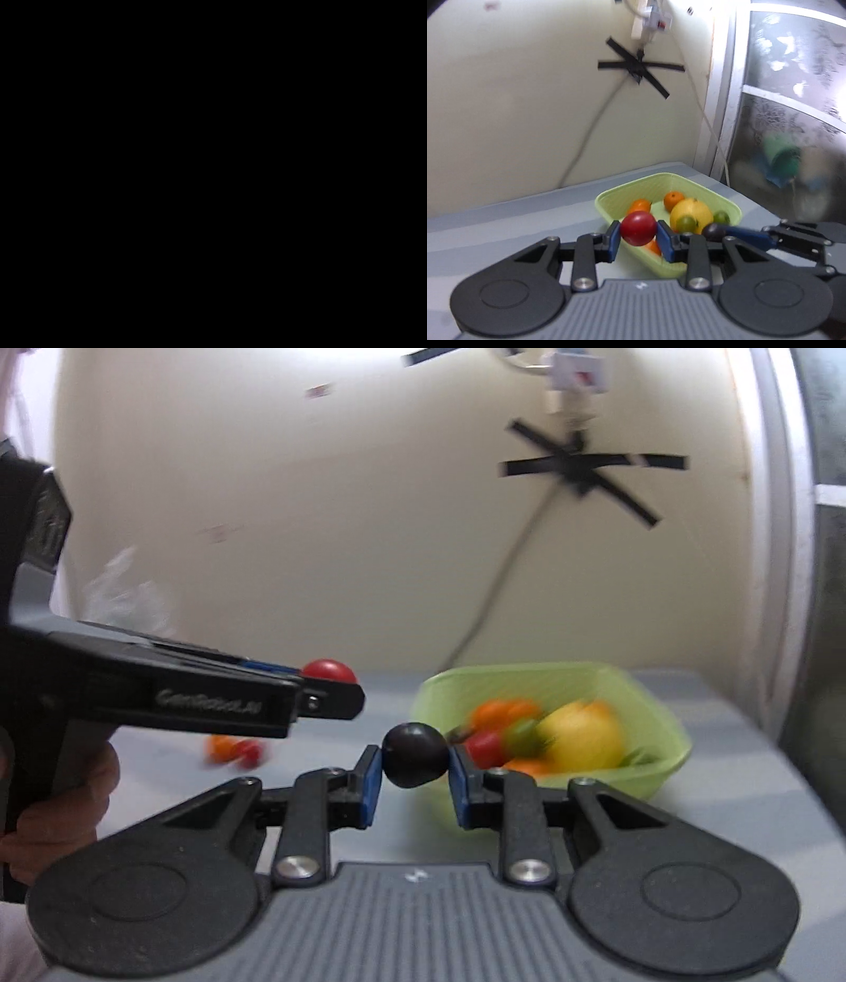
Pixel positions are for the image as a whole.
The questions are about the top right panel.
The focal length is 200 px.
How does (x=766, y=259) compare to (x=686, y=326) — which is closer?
(x=686, y=326)

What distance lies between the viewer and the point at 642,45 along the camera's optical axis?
342 mm

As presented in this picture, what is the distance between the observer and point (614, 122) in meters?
0.402

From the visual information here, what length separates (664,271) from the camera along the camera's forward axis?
0.197 meters

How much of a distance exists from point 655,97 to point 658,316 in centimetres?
44.9

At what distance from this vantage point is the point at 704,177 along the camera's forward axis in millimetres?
478

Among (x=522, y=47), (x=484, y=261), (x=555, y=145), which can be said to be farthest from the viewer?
(x=555, y=145)

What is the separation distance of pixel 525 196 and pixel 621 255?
9.74 inches

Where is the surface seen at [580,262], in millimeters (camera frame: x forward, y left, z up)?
(75, 26, -35)

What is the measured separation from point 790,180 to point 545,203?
1.923 ft

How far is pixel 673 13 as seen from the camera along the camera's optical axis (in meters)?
0.337

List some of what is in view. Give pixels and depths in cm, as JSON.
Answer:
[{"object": "large yellow fruit", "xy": [694, 212], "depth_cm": 24.9}, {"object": "red tomato", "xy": [638, 228], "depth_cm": 13.5}, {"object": "grey striped cloth", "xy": [506, 222], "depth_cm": 27.1}]

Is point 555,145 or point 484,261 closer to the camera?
point 484,261

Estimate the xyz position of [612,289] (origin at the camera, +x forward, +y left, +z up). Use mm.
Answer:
(56, 9, -36)

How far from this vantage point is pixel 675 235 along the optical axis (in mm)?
113

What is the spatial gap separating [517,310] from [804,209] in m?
0.592

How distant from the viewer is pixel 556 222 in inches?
11.49

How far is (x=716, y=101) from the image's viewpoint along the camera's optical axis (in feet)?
1.632
